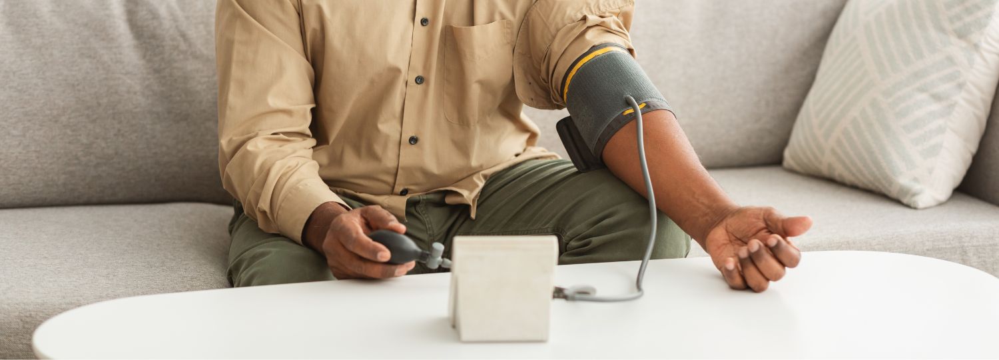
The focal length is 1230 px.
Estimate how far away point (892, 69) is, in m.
2.204
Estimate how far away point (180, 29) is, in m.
2.148
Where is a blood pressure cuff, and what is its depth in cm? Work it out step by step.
Position in the image: (603, 101)
Edges: (573, 163), (627, 51)
Span in pixels = √((627 − 573)² + (163 − 51)²) = 124 px
True span ≈ 17.2 cm
Distance from the camera = focal length × true span ÷ span in pixels = 1230 × 17.2 ÷ 124 = 170.6 cm
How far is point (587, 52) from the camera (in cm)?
175.5
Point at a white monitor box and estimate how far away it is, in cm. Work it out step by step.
Position in the image: (503, 287)
Edges: (465, 340), (539, 236)
Span in pixels = √((539 − 465)² + (340 − 236)²) = 128 px
True span ≈ 12.8 cm
Distance from the camera = focal length × true span ÷ span in pixels = 1230 × 12.8 ÷ 128 = 123.0 cm
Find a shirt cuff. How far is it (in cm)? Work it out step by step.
Position in the image: (303, 206)
Edges: (278, 230), (325, 184)
Span in pixels = √((325 − 278)² + (230 − 184)²) = 66 px
True span ≈ 8.6 cm
Distance from the camera = focal length × true span ÷ span in pixels = 1230 × 8.6 ÷ 66 = 160.3 cm
